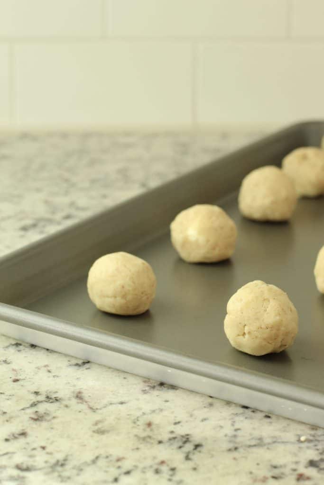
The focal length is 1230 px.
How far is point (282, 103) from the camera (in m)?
0.97
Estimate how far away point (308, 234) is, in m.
0.76
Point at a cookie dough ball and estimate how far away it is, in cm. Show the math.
Position in the image: (261, 319)
Endpoints: (231, 296), (291, 343)
Span in the image = sqrt((291 - 231)^2 + (343 - 296)^2) = 76 px
Physical span ≈ 3.8 cm
Distance = focal length * physical span / span in the image = 1230 * 3.8 / 76 = 61.5 cm
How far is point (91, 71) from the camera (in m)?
0.97
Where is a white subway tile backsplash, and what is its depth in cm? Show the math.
Position in the image: (103, 83)
Endpoints: (14, 86), (189, 83)
Span in the image = sqrt((189 - 14)^2 + (86 - 83)^2) = 175 px
Physical span ≈ 13.8 cm
Distance = focal length * physical span / span in the image = 1230 * 13.8 / 175 = 97.0 cm
